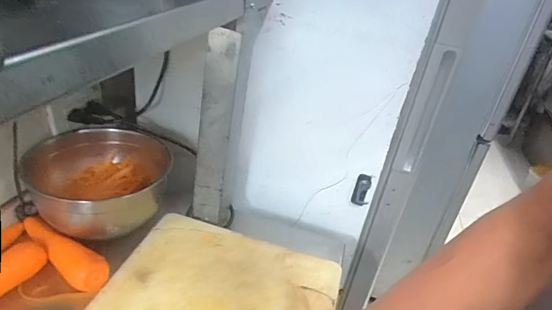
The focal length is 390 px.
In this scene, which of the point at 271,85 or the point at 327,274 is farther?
the point at 271,85

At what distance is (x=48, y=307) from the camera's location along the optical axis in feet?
1.663

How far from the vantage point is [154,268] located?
552 millimetres

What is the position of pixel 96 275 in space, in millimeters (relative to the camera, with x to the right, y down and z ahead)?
(-242, 163, 522)

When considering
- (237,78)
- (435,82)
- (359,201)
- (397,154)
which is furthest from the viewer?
(359,201)

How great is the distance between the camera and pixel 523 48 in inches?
42.10

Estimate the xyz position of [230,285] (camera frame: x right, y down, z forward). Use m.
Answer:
(-0.064, 0.185, 0.547)

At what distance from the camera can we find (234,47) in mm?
506

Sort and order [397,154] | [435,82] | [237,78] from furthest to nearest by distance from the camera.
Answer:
1. [397,154]
2. [435,82]
3. [237,78]

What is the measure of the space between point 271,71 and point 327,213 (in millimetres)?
291

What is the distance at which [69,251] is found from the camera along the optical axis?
1.793ft

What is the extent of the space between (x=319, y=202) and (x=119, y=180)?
36.5cm

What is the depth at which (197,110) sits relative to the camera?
0.747 meters

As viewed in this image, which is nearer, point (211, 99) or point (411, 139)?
point (211, 99)

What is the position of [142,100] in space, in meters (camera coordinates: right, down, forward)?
(-0.242, -0.100, 0.700)

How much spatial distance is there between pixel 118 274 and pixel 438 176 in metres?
1.095

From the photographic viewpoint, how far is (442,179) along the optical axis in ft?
4.304

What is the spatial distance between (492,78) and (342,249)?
74.6 centimetres

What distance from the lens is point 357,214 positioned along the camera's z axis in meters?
0.725

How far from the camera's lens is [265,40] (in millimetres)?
619

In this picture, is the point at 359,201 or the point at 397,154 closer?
the point at 397,154

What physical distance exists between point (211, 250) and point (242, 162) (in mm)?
193

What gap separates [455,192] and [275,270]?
38.59 inches
